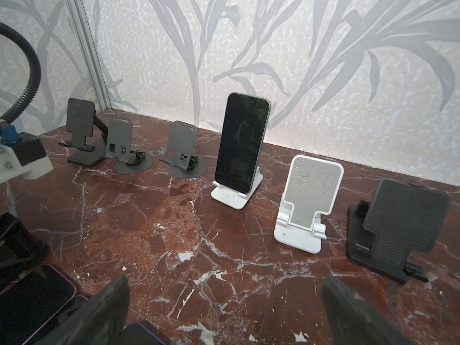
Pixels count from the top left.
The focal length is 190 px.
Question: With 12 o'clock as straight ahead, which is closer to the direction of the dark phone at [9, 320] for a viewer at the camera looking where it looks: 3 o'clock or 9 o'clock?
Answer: 9 o'clock

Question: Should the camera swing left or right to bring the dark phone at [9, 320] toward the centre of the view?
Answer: Left

